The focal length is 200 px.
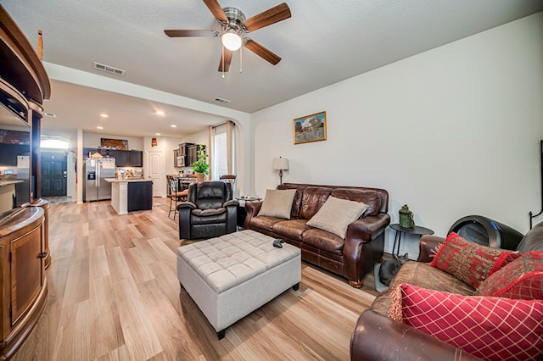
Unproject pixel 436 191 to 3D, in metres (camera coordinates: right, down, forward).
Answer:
(2.04, 0.14, 2.48)

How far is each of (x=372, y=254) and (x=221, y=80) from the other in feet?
10.8

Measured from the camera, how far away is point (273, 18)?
1618 millimetres

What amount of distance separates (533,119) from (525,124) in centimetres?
6

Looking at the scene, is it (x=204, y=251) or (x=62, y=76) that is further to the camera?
(x=62, y=76)

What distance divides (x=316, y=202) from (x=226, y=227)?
1651 mm

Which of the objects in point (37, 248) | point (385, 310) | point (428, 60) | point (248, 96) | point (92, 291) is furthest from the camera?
point (248, 96)

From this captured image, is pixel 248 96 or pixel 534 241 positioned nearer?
pixel 534 241

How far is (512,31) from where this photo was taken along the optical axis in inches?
79.7

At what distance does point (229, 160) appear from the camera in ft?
18.2

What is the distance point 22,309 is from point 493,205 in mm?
4241

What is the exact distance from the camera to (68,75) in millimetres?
2807

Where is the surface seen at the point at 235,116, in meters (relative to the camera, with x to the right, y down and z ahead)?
(-0.88, -1.56, 4.90)

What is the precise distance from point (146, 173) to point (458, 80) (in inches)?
401

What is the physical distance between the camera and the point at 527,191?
1978 millimetres

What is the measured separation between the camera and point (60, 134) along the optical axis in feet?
25.7

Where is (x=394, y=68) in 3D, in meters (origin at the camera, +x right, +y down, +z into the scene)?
(1.69, -1.55, 2.77)

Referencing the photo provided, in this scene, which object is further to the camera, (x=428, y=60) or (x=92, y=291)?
(x=428, y=60)

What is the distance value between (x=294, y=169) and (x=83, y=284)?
3.45 m

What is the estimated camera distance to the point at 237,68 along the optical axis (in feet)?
9.43

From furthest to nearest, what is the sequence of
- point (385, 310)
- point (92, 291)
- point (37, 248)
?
point (92, 291), point (37, 248), point (385, 310)

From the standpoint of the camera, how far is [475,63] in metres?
2.21

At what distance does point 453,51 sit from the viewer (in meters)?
2.33
